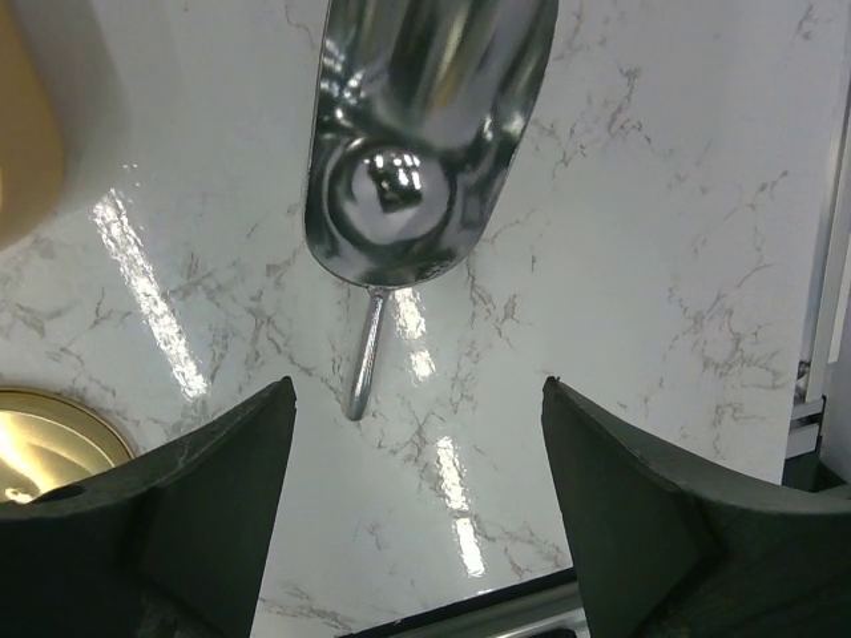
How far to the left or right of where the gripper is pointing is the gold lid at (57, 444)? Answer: 13.8 cm left
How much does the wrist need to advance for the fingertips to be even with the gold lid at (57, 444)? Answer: about 1.2 cm
